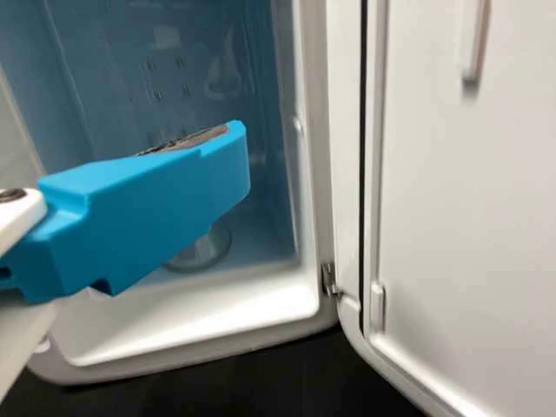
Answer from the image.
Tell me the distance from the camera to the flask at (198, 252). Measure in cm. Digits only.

44.0

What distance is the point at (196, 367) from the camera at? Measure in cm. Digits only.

33.6

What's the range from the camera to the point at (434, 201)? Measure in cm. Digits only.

20.6

